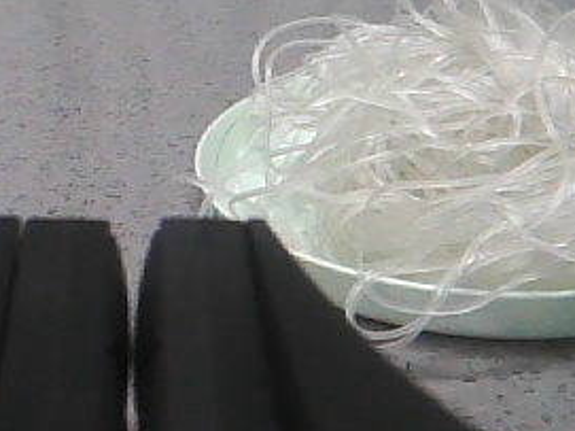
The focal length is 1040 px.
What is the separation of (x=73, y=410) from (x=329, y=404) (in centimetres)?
2.0

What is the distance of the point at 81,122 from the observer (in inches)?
18.10

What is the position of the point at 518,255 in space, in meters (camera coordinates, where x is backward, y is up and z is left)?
(-0.287, -0.009, -0.059)

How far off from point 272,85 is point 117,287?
11.92 inches

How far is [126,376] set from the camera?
93 millimetres

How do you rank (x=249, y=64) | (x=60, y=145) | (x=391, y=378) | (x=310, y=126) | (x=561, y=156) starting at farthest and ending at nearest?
(x=249, y=64) > (x=60, y=145) > (x=310, y=126) > (x=561, y=156) > (x=391, y=378)

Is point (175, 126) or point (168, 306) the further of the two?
point (175, 126)

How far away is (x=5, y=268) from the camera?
0.102 metres

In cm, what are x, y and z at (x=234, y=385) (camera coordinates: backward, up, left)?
(-9.2, -1.4, 0.5)

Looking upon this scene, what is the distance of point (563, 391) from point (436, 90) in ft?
0.303

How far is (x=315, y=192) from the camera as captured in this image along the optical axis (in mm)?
335

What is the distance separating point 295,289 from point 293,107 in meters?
0.278

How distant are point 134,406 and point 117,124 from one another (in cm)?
35.9

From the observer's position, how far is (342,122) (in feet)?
1.099

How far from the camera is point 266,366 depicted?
0.311 feet

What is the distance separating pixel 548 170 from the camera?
0.958ft

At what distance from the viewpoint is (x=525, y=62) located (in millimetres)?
316

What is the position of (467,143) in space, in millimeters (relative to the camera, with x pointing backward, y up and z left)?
(-306, 21, -51)

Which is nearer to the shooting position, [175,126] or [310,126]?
[310,126]

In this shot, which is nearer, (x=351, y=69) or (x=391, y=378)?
(x=391, y=378)

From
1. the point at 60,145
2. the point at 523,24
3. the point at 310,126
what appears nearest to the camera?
the point at 523,24

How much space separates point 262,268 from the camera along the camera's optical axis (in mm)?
106

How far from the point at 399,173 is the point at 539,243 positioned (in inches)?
1.91
